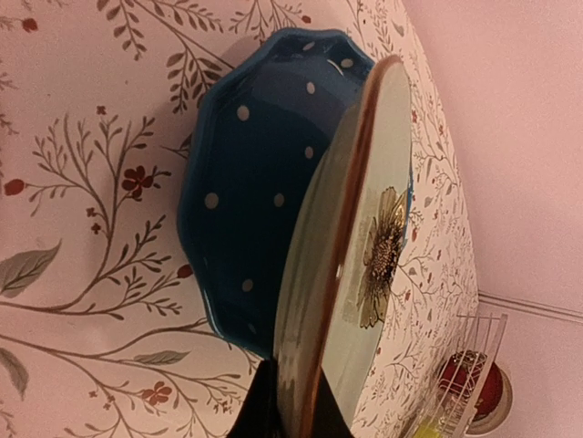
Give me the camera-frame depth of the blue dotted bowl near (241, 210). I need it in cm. 14.2
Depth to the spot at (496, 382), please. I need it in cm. 49.1
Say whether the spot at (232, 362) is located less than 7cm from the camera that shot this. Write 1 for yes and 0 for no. 0
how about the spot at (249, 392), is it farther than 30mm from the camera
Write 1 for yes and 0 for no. 1
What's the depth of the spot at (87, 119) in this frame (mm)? 98
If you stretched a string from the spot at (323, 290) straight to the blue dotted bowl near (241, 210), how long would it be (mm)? 79
